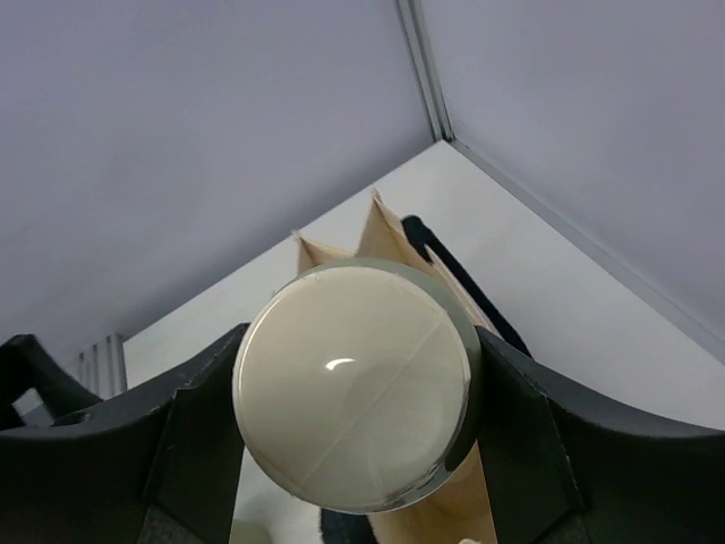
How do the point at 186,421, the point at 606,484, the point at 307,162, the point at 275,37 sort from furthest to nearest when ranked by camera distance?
1. the point at 307,162
2. the point at 275,37
3. the point at 186,421
4. the point at 606,484

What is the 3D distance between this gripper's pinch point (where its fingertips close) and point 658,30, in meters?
0.38

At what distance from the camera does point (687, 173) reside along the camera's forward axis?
15.92 inches

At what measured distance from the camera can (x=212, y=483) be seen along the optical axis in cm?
10.3

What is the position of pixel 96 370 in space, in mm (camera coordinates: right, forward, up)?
(-487, 792, -168)

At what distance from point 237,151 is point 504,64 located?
418 mm

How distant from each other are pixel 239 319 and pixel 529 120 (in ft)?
1.76

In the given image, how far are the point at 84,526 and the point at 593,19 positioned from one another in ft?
1.62

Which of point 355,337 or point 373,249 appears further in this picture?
point 373,249

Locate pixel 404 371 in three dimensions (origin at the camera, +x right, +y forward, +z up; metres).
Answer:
(0.008, 0.089, -0.019)

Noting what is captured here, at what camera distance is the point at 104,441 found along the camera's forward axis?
2.42 inches

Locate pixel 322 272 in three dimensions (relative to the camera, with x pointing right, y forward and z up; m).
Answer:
(-0.010, 0.097, 0.001)

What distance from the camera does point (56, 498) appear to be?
56mm

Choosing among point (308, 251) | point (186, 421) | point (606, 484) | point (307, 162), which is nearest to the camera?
point (606, 484)

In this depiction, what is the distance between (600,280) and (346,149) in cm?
47.3

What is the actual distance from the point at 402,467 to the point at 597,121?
0.49 m

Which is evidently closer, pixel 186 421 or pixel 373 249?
pixel 186 421

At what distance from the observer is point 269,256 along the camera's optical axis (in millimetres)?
807

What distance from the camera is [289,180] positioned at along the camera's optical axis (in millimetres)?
792

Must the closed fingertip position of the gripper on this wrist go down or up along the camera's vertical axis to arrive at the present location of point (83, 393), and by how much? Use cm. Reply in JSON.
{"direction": "down", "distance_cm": 9.3}

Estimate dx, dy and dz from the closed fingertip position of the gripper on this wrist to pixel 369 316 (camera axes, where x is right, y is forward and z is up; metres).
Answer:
(0.002, -0.058, 0.011)

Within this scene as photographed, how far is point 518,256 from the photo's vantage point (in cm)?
63.3

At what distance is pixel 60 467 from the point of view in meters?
0.05

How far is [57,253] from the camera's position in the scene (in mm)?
691

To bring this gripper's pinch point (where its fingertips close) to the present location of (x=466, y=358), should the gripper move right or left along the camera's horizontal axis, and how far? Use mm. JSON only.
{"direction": "right", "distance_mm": 22}

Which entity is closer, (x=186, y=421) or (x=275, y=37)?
(x=186, y=421)

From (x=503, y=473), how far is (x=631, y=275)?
1.794 feet
